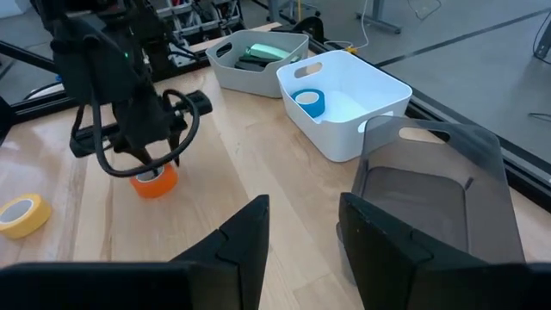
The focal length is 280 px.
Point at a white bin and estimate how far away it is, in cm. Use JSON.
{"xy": [366, 95], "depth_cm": 48.6}
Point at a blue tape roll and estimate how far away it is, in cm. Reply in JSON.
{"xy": [308, 97], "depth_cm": 49.9}
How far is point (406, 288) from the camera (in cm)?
6.0
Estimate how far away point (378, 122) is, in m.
0.359
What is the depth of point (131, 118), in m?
0.311
